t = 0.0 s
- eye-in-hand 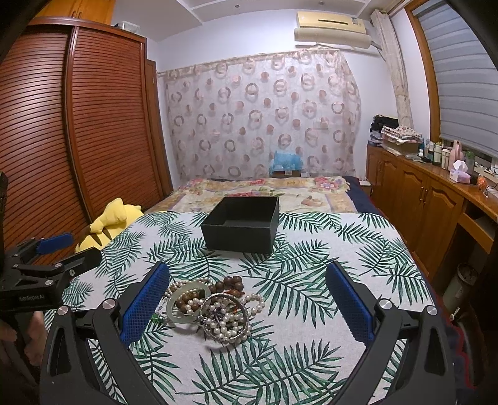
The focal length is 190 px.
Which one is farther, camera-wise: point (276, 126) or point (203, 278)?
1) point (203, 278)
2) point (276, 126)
2
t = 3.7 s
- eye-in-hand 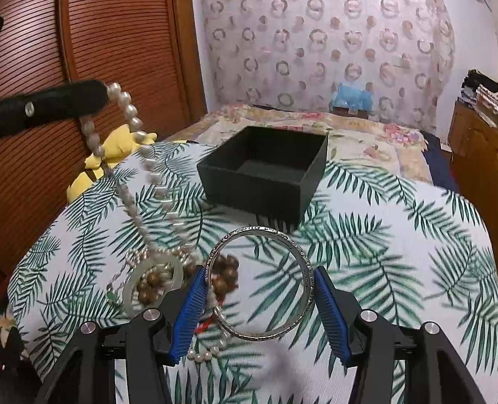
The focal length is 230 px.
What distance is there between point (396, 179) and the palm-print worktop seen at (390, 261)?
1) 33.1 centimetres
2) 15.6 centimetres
2
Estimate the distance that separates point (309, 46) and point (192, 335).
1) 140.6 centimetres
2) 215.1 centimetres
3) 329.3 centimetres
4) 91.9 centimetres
2
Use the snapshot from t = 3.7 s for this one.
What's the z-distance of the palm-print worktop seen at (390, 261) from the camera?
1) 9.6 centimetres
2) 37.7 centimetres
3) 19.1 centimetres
3
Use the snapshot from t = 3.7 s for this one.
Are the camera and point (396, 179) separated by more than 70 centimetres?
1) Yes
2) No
2
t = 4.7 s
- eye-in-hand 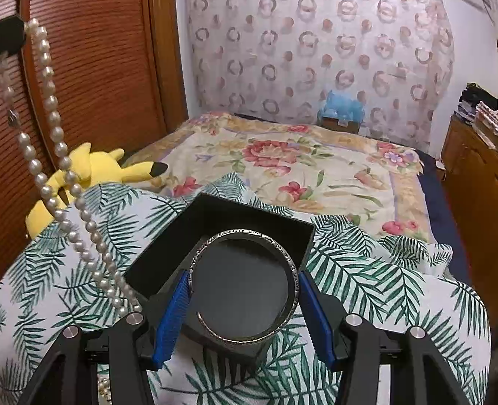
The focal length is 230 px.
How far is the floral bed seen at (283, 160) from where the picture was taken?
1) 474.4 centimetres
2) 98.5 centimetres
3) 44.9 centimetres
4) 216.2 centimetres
2
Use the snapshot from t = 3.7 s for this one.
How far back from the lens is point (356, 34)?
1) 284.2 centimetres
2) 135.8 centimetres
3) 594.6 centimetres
2
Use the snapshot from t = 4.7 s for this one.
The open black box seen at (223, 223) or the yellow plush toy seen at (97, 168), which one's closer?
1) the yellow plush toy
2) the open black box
2
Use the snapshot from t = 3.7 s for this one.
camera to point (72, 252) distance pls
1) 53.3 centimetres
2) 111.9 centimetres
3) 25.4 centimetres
3
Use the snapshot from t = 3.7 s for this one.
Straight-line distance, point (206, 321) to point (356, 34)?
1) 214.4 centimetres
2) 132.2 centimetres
1
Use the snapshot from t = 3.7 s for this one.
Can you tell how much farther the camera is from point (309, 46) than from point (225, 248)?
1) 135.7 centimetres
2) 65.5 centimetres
1
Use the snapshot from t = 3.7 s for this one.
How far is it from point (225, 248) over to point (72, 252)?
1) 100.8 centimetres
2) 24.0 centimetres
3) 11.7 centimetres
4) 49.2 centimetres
2
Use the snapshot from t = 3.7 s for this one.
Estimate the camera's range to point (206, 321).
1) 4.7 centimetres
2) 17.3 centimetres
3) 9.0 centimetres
2
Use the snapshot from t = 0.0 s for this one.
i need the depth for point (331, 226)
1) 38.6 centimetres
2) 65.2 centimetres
1
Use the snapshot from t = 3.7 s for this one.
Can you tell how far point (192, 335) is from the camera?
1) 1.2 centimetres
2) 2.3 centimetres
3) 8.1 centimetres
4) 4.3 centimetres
3
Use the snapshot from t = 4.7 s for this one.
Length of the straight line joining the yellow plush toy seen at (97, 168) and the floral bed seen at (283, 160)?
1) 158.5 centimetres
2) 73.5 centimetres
2
